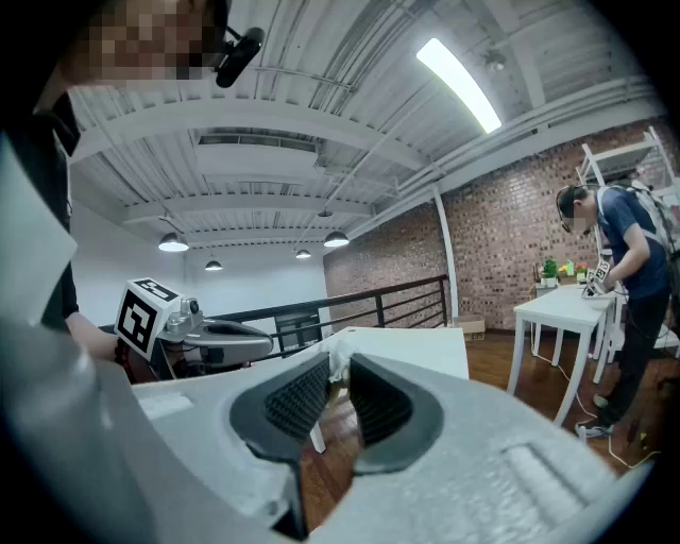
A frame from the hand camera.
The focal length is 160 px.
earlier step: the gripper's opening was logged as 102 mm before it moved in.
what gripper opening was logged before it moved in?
it was logged as 102 mm.
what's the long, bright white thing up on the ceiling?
it's a ceiling light that's switched on.
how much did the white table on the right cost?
can't tell from a photo
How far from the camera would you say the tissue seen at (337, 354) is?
I'd say 0.11 metres.
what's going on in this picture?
a gripper's dark ribbed jaws are in front of a white table in a room with a brick wall, with one person close by on the left and another working at a table on the right.
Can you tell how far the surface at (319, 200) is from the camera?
Depth: 3.17 metres.
